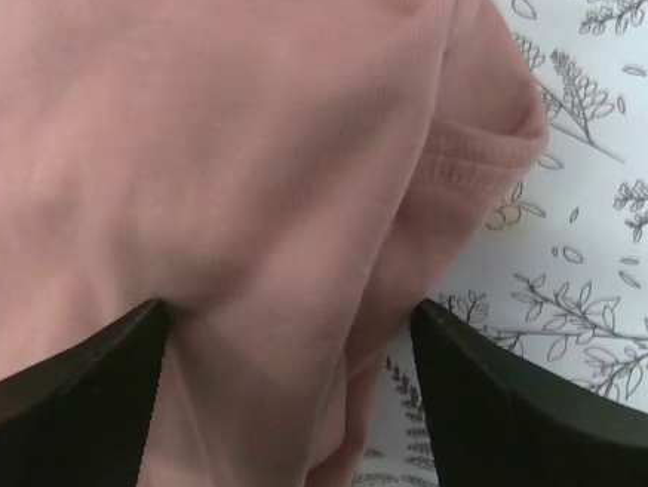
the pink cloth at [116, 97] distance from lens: 13 centimetres
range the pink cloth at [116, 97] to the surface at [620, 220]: 12 centimetres
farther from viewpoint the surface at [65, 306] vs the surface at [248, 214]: the surface at [65, 306]
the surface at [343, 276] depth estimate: 12 centimetres
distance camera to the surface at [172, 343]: 14 centimetres
